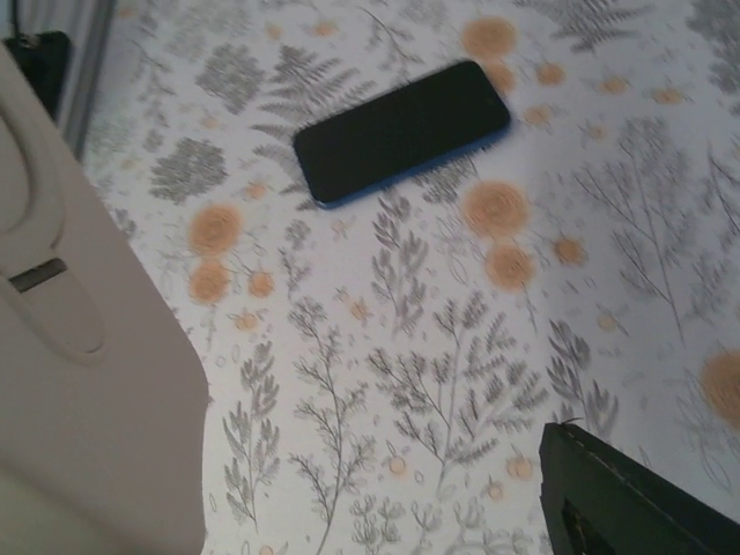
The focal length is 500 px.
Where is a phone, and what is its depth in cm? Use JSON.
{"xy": [438, 118], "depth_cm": 34.8}
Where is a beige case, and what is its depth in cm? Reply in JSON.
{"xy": [32, 387], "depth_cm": 6.9}
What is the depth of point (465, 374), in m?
0.295
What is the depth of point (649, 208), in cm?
31.0
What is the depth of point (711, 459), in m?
0.259
